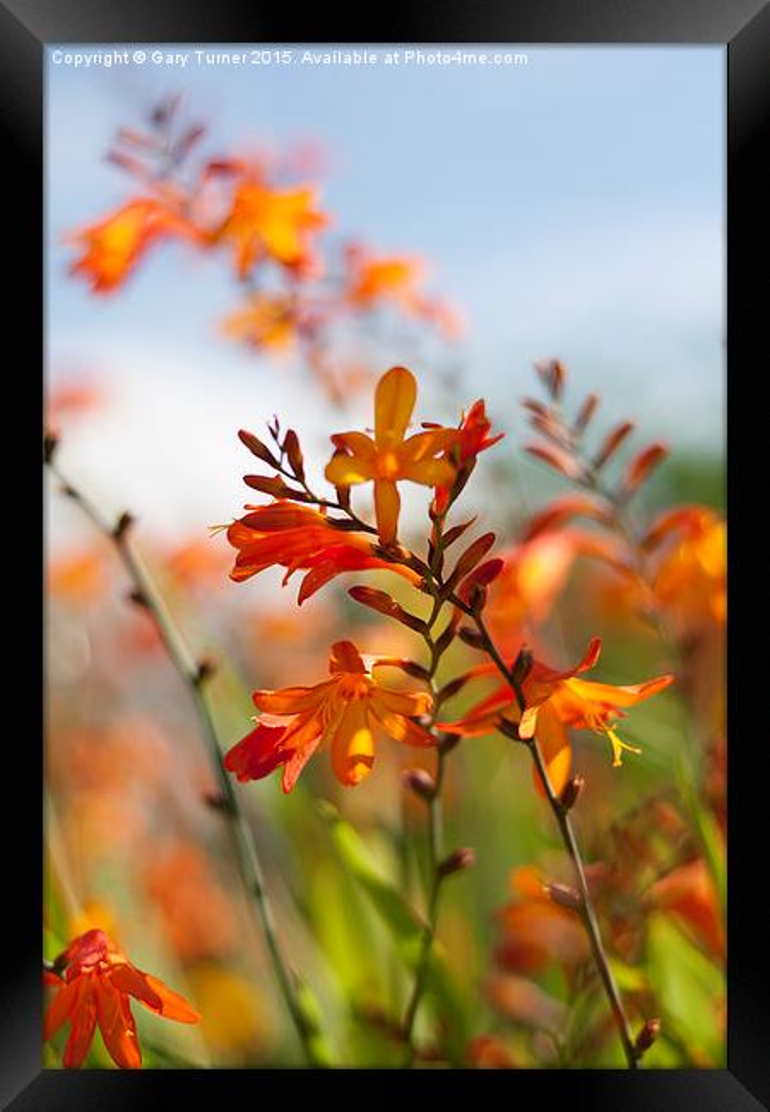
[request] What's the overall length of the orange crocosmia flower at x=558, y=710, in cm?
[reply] ~4.3 centimeters
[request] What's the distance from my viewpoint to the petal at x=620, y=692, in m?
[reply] ~0.323 meters
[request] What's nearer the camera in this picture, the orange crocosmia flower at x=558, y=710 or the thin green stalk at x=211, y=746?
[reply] the orange crocosmia flower
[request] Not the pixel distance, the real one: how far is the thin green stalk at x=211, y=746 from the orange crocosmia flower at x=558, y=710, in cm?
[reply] ~8.7 centimeters
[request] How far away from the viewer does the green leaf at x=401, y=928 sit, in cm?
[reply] ~38.1 centimeters
